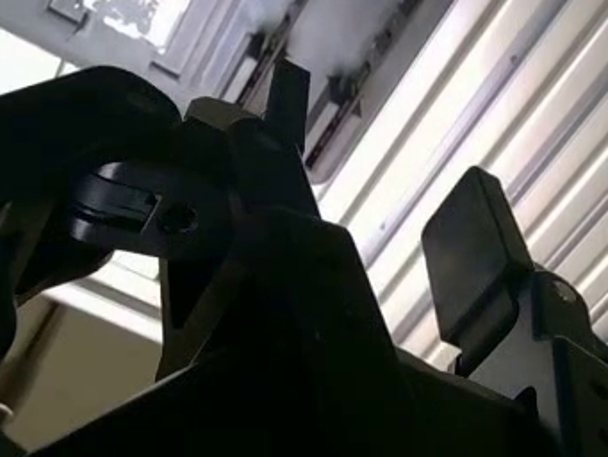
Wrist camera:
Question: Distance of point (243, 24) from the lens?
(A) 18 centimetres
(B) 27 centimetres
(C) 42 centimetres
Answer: (B)

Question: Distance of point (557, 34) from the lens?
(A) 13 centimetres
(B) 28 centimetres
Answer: (B)

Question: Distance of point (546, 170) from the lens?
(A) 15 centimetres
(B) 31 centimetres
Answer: (B)

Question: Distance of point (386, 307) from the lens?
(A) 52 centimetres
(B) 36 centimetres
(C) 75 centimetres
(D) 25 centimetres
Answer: (B)

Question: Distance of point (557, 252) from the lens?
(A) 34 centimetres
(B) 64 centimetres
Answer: (A)

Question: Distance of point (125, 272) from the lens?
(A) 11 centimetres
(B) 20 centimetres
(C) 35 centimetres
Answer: (C)

